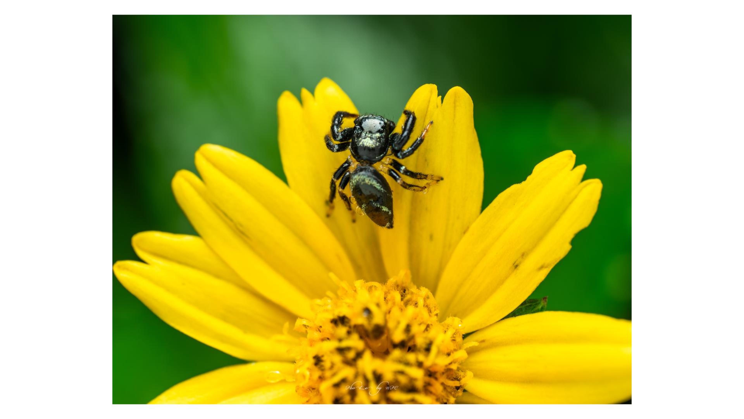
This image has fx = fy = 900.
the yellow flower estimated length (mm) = 28
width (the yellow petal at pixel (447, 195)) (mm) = 4
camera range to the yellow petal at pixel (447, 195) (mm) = 48
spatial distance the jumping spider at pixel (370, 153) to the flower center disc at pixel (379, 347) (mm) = 10
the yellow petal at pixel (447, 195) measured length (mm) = 11
